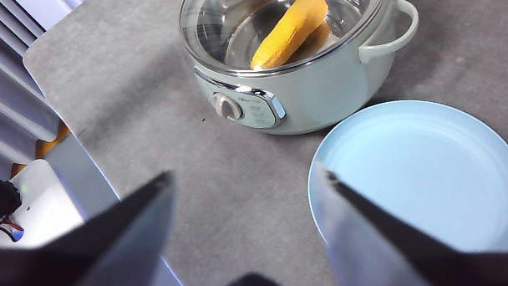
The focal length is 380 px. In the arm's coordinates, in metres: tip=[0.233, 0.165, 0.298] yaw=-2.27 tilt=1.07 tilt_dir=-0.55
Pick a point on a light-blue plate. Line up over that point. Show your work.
Light-blue plate: pixel (423, 160)
Spot straight below the gripper: below the image
Gap right in the image ≈ 0.121 m
Gap up in the image ≈ 0.142 m
Image right, in the arm's axes = (cos(yaw), sin(yaw)) = (cos(-2.27), sin(-2.27)) = (-0.644, -0.765)
Image up, in the arm's axes = (-sin(yaw), cos(yaw)) = (0.765, -0.644)
Move = gap right * image right + gap up * image up = 0.121 * (-0.644, -0.765) + 0.142 * (0.765, -0.644) = (0.031, -0.184) m
New position = tip + move = (0.233, 0.165) + (0.031, -0.184) = (0.264, -0.019) m
Length of the move = sqrt(0.031^2 + (-0.184)^2) = 0.187 m
Lined up already (within 0.02 m)? 0.187 >= 0.02, so no
